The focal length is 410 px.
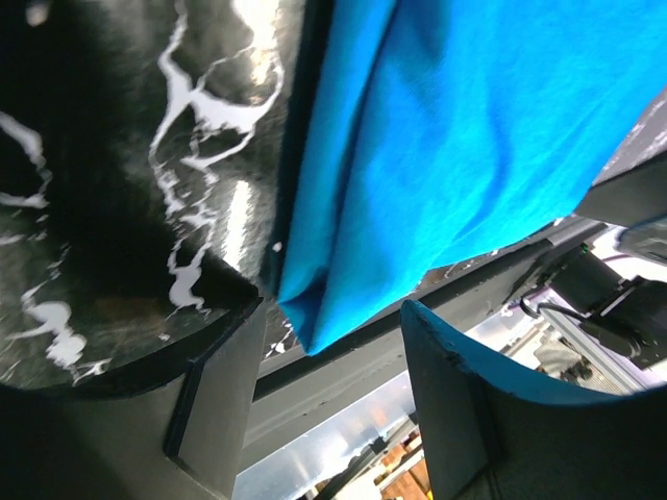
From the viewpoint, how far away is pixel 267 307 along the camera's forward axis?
15.9 centimetres

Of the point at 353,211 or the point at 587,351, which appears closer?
the point at 353,211

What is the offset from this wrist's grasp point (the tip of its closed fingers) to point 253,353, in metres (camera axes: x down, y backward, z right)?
(0.014, 0.014, -0.025)

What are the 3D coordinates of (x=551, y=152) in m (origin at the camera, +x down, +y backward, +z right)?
(-0.038, -0.152, 0.082)

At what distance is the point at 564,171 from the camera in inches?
7.53

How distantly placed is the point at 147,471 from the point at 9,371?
0.065 meters

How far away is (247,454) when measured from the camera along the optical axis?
0.281m

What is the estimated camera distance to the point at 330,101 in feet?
0.303

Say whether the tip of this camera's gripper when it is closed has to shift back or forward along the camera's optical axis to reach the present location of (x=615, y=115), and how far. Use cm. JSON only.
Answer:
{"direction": "forward", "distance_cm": 3.1}

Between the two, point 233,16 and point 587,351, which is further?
point 587,351

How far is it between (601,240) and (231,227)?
587mm

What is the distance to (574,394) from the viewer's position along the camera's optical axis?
64mm

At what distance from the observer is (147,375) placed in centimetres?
7.5

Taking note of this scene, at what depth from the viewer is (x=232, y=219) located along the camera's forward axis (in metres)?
0.112

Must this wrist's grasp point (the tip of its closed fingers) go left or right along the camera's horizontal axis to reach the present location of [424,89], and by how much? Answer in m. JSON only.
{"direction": "right", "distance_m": 0.023}

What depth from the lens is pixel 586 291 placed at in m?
0.457

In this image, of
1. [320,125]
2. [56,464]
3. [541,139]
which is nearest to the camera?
[56,464]

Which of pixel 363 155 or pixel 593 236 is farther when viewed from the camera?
pixel 593 236

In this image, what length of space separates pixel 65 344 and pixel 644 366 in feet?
1.703

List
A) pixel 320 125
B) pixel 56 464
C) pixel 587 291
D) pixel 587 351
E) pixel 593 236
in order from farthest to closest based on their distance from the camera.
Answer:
1. pixel 587 351
2. pixel 593 236
3. pixel 587 291
4. pixel 320 125
5. pixel 56 464

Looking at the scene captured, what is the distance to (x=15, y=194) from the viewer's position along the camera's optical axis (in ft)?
0.239

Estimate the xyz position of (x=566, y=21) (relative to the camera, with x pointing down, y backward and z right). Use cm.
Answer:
(-6.1, -10.5, 6.0)

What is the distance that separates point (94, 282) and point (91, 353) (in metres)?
0.030

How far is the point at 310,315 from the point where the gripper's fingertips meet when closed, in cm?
0.8

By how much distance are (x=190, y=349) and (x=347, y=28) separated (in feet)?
0.251

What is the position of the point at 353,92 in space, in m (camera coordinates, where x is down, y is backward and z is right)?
(-0.037, -0.092, 0.004)

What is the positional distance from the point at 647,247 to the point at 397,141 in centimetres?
18.4
